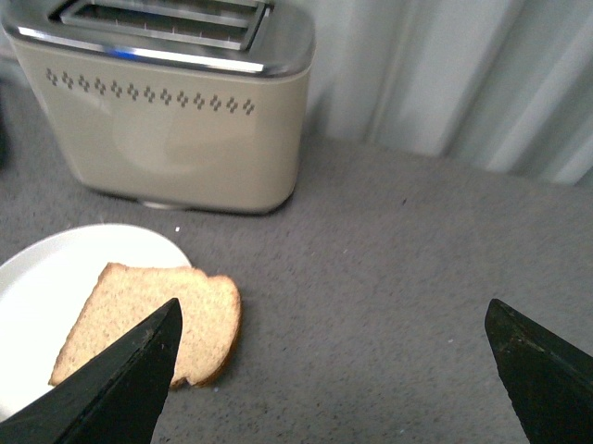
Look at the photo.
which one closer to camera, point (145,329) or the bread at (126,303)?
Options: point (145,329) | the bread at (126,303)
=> point (145,329)
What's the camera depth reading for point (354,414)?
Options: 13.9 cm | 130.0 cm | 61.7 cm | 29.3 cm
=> 29.3 cm
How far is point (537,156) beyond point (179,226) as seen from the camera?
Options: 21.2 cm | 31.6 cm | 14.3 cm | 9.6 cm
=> 14.3 cm
